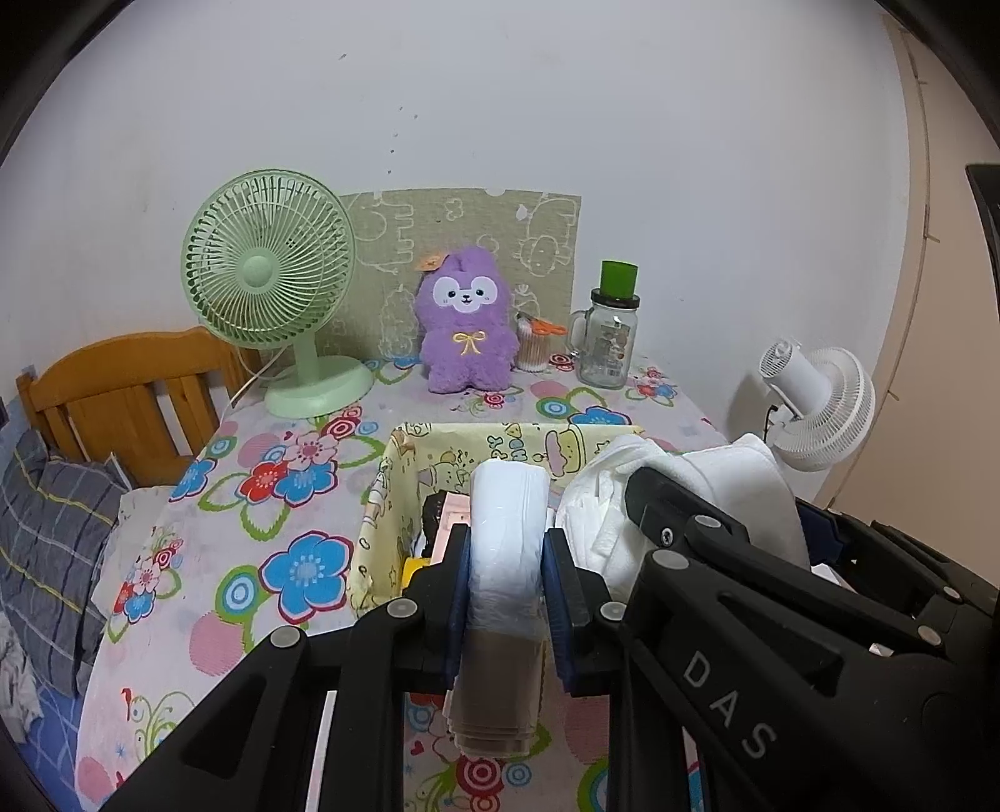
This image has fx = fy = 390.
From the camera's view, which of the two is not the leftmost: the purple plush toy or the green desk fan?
the purple plush toy
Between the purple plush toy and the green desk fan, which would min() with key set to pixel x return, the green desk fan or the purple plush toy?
the green desk fan
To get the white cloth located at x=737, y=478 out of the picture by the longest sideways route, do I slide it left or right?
left
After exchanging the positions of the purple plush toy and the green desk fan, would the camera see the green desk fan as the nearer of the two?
no
